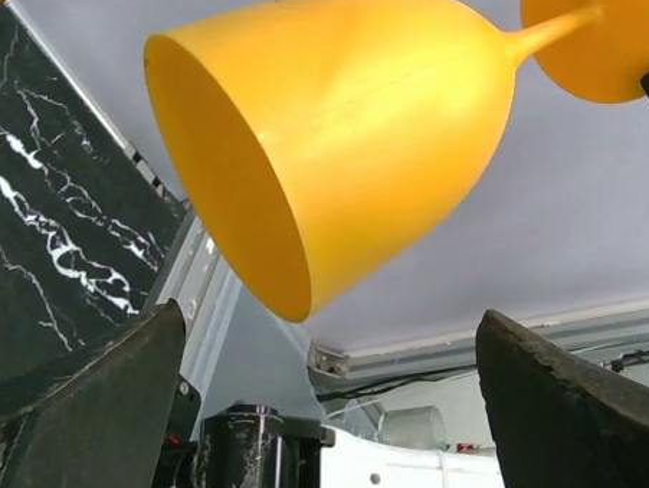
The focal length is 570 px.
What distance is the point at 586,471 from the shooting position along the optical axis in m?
0.086

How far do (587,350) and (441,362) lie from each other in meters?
0.164

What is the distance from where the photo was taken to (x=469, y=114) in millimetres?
146

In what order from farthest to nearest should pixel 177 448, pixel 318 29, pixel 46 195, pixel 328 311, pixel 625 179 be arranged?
1. pixel 328 311
2. pixel 625 179
3. pixel 46 195
4. pixel 177 448
5. pixel 318 29

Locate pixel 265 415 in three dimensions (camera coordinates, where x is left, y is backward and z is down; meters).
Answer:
(0.034, -0.327, 0.099)

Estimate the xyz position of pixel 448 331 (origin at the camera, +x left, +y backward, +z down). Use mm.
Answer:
(-150, -678, 106)

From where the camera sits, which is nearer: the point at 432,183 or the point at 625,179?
the point at 432,183

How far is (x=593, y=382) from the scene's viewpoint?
0.307ft

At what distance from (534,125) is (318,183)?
1.299ft

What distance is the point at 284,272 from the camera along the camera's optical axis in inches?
5.69

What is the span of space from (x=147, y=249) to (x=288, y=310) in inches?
13.71

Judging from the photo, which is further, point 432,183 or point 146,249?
point 146,249

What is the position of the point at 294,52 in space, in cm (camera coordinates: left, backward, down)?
(0.6, -12.1, -4.1)

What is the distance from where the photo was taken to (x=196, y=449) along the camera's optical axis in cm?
33.6

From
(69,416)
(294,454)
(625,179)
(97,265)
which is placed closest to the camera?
(69,416)

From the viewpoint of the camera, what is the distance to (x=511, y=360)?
123 millimetres

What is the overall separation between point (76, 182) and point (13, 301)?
109 mm

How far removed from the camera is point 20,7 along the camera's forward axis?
1.371 feet

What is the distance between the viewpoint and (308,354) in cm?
69.9

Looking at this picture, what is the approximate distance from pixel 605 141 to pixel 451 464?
11.58 inches

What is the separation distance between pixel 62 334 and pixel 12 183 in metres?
0.104

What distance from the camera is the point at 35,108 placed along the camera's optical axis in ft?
1.313

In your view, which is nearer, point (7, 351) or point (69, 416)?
point (69, 416)
